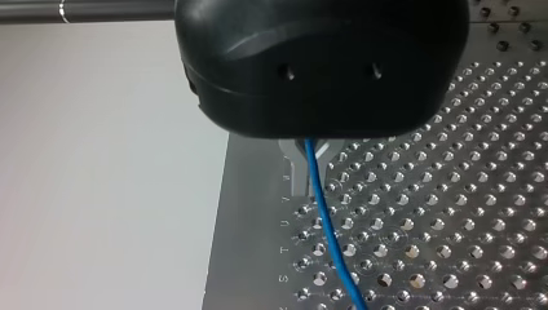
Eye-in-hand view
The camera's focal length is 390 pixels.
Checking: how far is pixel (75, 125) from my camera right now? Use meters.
0.387 meters from the camera.
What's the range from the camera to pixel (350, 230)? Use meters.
Around 0.268 meters.
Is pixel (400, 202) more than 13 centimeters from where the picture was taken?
Yes.
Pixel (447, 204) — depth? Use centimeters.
I'd say 27.7 centimeters.
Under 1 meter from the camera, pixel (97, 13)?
Yes.
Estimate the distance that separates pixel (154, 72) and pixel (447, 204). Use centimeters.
My estimate is 32.8 centimeters.
